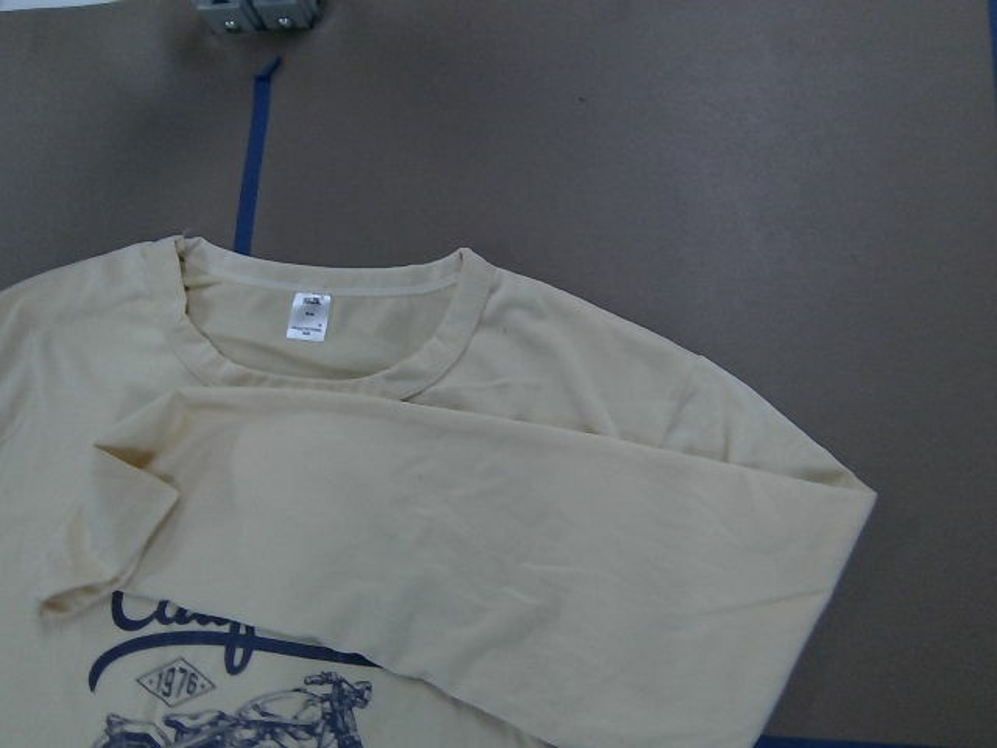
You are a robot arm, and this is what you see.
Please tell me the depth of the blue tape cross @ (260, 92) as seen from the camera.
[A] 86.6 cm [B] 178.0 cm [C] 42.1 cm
C
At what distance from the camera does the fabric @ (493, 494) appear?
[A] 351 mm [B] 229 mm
A
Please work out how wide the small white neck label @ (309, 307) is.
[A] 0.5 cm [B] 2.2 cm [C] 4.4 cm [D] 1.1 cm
B
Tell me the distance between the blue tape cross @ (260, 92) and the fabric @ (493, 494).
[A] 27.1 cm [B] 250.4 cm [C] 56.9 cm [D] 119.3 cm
A
